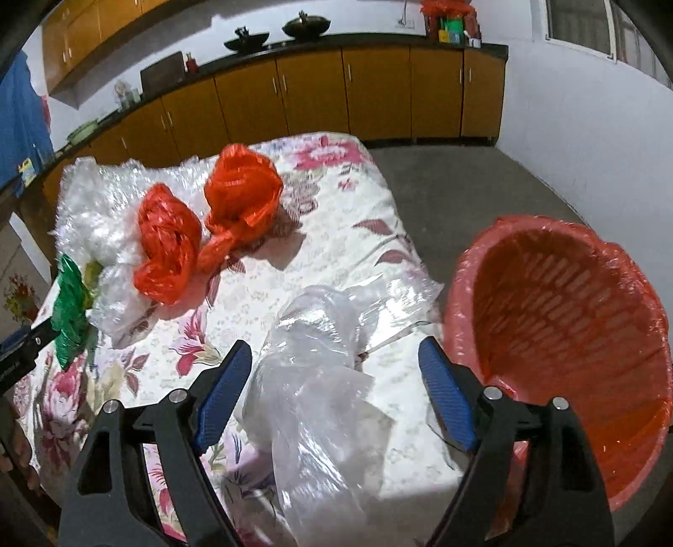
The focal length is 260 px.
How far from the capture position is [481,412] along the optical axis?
0.06 metres

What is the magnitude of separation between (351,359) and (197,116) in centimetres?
172.5

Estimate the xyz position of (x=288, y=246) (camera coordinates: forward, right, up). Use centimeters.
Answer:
(21.3, -4.0, 2.2)

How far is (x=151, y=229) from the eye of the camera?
0.18 meters

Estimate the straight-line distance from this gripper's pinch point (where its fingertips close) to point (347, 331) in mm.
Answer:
11

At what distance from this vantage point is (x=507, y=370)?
1.069 feet

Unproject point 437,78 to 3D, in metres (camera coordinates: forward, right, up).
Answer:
(1.215, 0.646, 1.240)

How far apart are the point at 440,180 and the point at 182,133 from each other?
5.250ft

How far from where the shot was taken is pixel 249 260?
208 mm

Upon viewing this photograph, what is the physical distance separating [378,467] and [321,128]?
167.4cm

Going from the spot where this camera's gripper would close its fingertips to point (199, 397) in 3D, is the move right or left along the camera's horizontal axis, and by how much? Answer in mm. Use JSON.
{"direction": "left", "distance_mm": 46}

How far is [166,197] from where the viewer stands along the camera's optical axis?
0.19 metres

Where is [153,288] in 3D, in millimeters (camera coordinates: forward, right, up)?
(160, -137, -11)

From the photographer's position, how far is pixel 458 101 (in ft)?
4.35

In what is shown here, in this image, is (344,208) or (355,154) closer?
(344,208)

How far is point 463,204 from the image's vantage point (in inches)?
43.13

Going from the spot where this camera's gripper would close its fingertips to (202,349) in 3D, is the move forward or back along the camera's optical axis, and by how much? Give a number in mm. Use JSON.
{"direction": "forward", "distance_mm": 24}

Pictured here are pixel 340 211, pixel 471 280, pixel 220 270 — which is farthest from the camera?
pixel 340 211

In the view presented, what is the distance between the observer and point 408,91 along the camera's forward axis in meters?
1.29

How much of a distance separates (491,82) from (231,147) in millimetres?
1969

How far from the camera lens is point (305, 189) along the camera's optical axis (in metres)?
0.28

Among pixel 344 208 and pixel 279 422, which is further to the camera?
pixel 344 208

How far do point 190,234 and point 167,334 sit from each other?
83 millimetres

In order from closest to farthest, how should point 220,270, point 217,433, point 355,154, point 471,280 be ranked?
1. point 217,433
2. point 471,280
3. point 220,270
4. point 355,154

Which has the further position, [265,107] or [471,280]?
[265,107]

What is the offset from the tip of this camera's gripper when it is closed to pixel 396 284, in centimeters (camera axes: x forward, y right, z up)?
(4.2, 3.9, 2.9)

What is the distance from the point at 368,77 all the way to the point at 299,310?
5.290 feet
